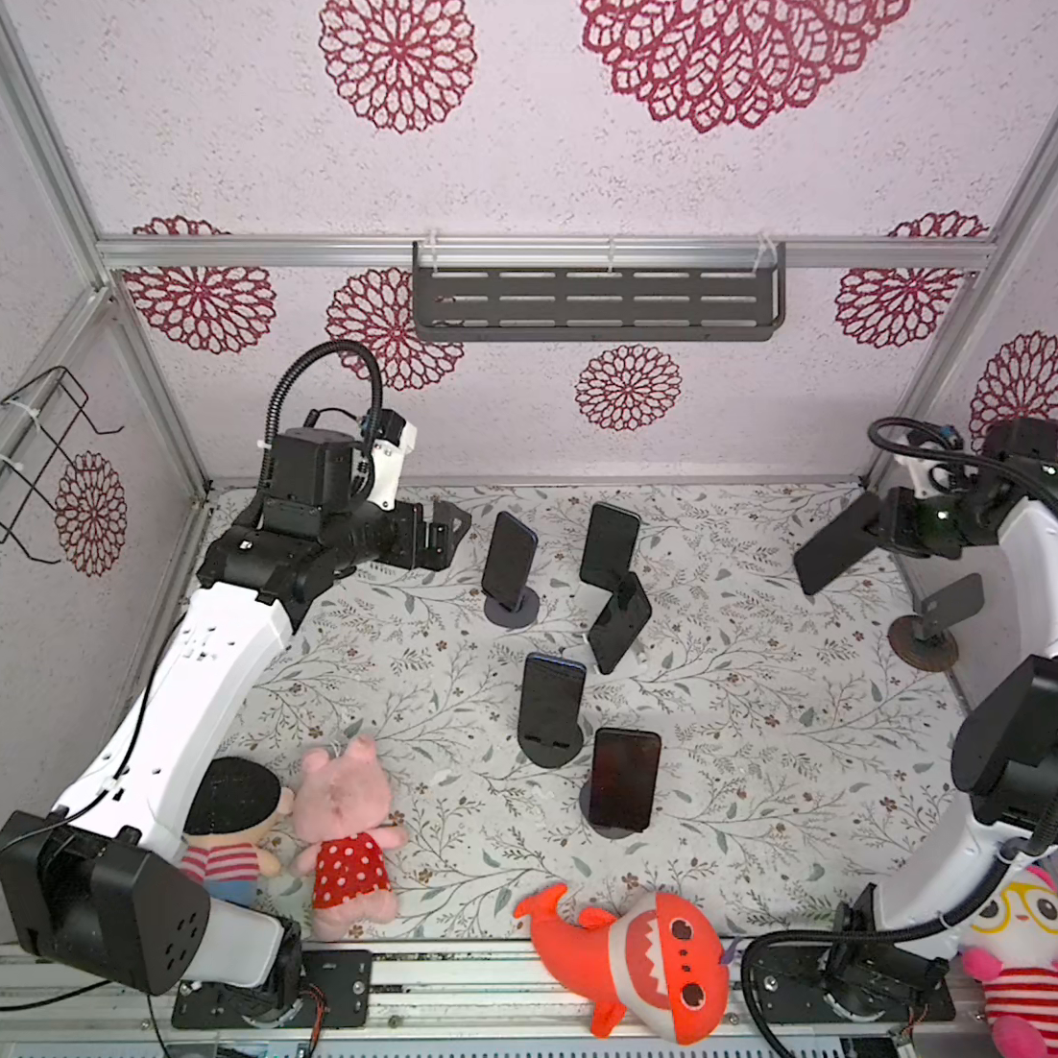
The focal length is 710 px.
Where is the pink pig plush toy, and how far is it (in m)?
(343, 792), 0.817 m
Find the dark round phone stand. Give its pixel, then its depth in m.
(614, 832), 0.846 m
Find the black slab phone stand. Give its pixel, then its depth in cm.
(546, 735), 88.9 cm
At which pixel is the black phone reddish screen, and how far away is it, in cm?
(625, 769), 79.0 cm
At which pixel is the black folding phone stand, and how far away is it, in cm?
(611, 633), 110.4 cm
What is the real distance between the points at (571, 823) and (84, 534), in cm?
74.0
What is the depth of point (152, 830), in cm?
41.6
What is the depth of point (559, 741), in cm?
88.6
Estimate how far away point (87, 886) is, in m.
0.448
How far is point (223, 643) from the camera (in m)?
0.486
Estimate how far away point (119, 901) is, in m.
0.394
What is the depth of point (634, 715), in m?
0.964
